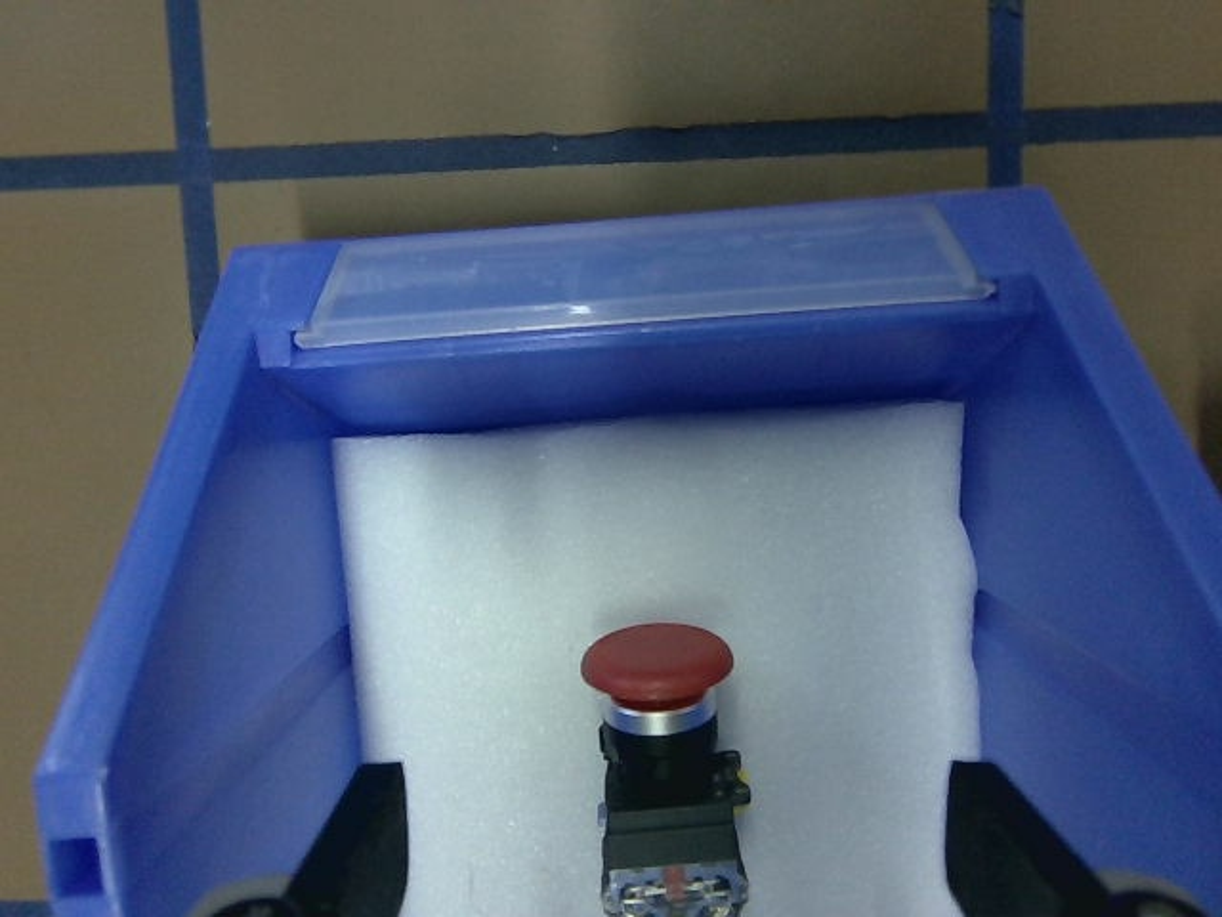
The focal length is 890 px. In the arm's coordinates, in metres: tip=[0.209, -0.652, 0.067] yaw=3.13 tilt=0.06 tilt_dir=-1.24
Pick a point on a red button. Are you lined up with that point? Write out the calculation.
Red button: at (655, 667)
Where the gripper would land: (675, 696)
Error right in the picture ≈ -0.005 m
Error up in the picture ≈ 0.005 m
Picture right, in the arm's axes = (cos(yaw), sin(yaw)) = (cos(3.13), sin(3.13)) = (-1.000, 0.012)
Picture up, in the arm's axes = (-sin(yaw), cos(yaw)) = (-0.012, -1.000)
Move = error right × picture right + error up × picture up = -0.005 × (-1.000, 0.012) + 0.005 × (-0.012, -1.000) = (0.005, -0.005) m
Target = tip + move = (0.209, -0.652) + (0.005, -0.005) = (0.214, -0.657) m
Length of the move = √(0.005² + (-0.005)²) = 0.007 m
Lined up (within 0.02 m)? 0.007 < 0.02, so yes
